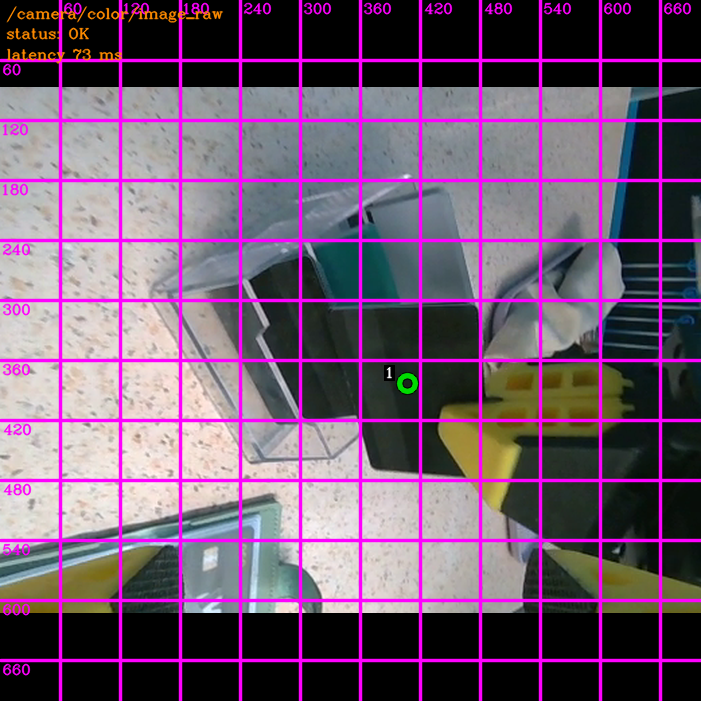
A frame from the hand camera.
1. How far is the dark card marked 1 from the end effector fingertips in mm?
around 116 mm
